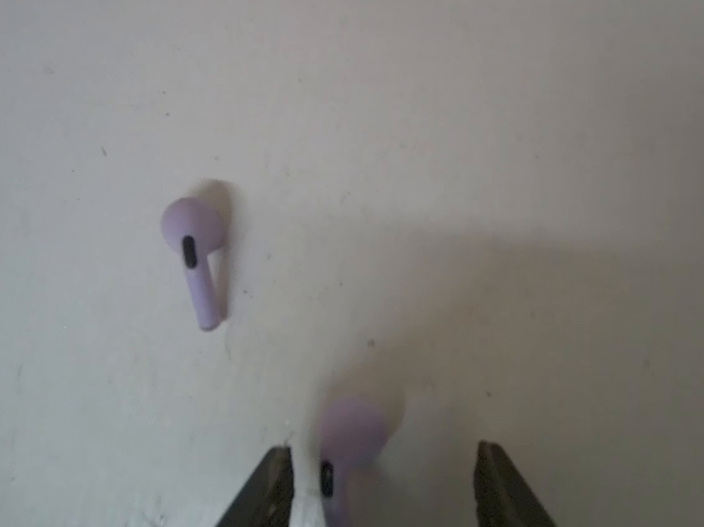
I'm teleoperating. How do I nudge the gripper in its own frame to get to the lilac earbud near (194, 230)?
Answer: 0.05 meters left, 0.04 meters up and 0.04 meters forward
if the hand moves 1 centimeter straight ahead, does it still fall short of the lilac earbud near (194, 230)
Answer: yes
